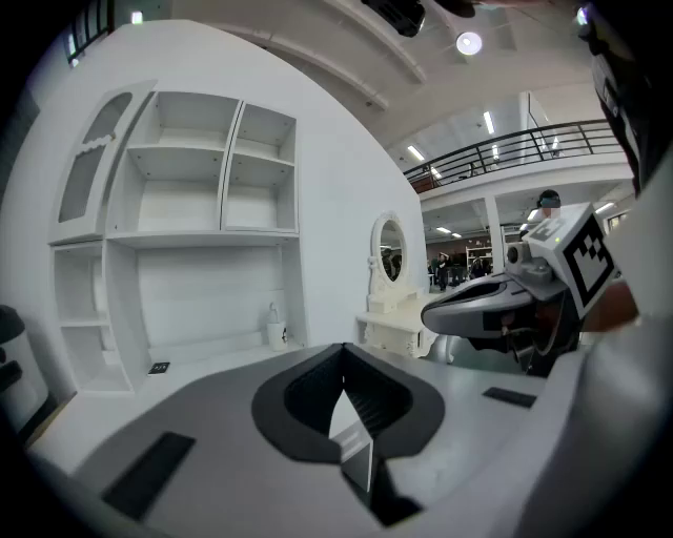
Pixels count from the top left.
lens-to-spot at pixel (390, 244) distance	1.59 m
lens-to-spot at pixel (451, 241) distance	5.64 m
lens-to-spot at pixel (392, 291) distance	1.36 m
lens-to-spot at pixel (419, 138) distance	3.76 m
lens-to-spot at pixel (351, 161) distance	1.18 m
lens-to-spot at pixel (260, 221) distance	0.74 m
